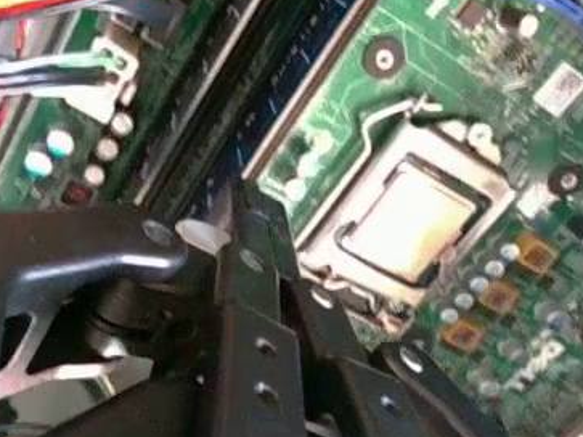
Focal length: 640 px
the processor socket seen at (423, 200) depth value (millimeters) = 199
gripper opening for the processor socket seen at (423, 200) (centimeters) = 5.9
